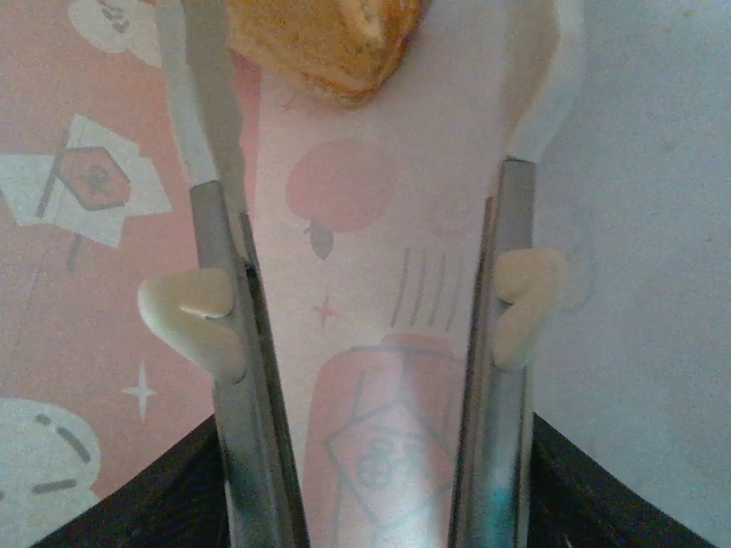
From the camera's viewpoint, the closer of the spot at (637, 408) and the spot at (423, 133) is the spot at (637, 408).
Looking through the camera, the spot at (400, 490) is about 15 cm away.
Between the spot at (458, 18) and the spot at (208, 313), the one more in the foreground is the spot at (208, 313).
